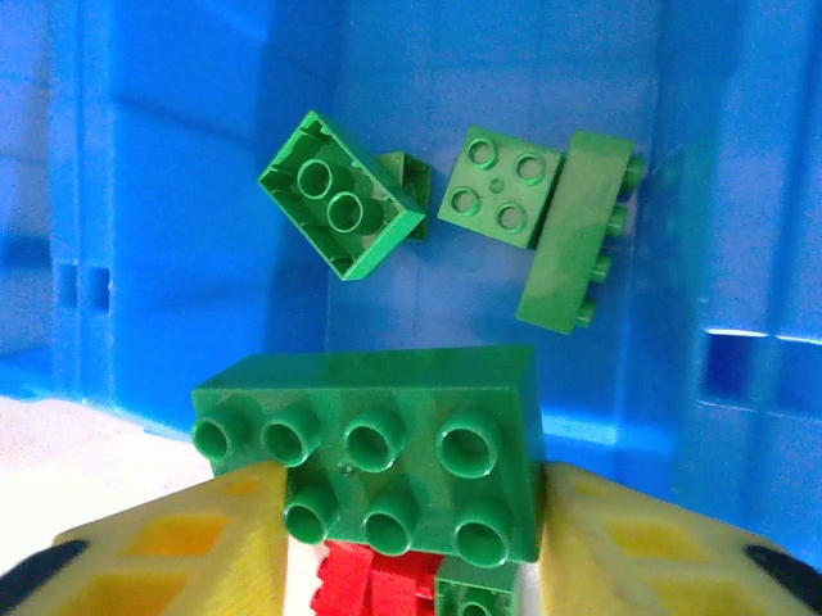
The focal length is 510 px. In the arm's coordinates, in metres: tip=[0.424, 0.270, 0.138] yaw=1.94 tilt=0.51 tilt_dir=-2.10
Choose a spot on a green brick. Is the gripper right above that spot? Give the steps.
Green brick: at (406, 448)
Where the gripper would land: (415, 488)
Gap right in the picture ≈ 0.002 m
Gap up in the picture ≈ 0.010 m
Picture right, in the arm's axes = (cos(yaw), sin(yaw)) = (cos(1.94), sin(1.94)) = (-0.361, 0.933)
Picture up, in the arm's axes = (-sin(yaw), cos(yaw)) = (-0.933, -0.361)
Move = gap right · picture right + gap up · picture up = 0.002 · (-0.361, 0.933) + 0.010 · (-0.933, -0.361) = (-0.010, -0.002) m
Target = tip + move = (0.424, 0.270) + (-0.010, -0.002) = (0.414, 0.268) m
Length of the move = √((-0.010)² + (-0.002)²) = 0.010 m
Lined up (within 0.02 m)? 0.010 < 0.02, so yes
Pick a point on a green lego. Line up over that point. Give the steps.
Green lego: at (600, 170)
Where the gripper would land: (415, 488)
Gap right in the picture ≈ 0.032 m
Gap up in the picture ≈ 0.072 m
Picture right, in the arm's axes = (cos(yaw), sin(yaw)) = (cos(1.94), sin(1.94)) = (-0.361, 0.933)
Picture up, in the arm's axes = (-sin(yaw), cos(yaw)) = (-0.933, -0.361)
Move = gap right · picture right + gap up · picture up = 0.032 · (-0.361, 0.933) + 0.072 · (-0.933, -0.361) = (-0.079, 0.004) m
Target = tip + move = (0.424, 0.270) + (-0.079, 0.004) = (0.345, 0.274) m
Length of the move = √((-0.079)² + 0.004²) = 0.079 m
Already lined up (within 0.02 m)? 0.079 ≥ 0.02, so no
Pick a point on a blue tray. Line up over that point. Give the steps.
Blue tray: at (152, 268)
Where the gripper would land: (415, 488)
Gap right in the picture ≈ -0.083 m
Gap up in the picture ≈ 0.041 m
Picture right, in the arm's axes = (cos(yaw), sin(yaw)) = (cos(1.94), sin(1.94)) = (-0.361, 0.933)
Picture up, in the arm's axes = (-sin(yaw), cos(yaw)) = (-0.933, -0.361)
Move = gap right · picture right + gap up · picture up = -0.083 · (-0.361, 0.933) + 0.041 · (-0.933, -0.361) = (-0.008, -0.092) m
Target = tip + move = (0.424, 0.270) + (-0.008, -0.092) = (0.416, 0.178) m
Length of the move = √((-0.008)² + (-0.092)²) = 0.092 m
Already lined up (within 0.02 m)? 0.092 ≥ 0.02, so no
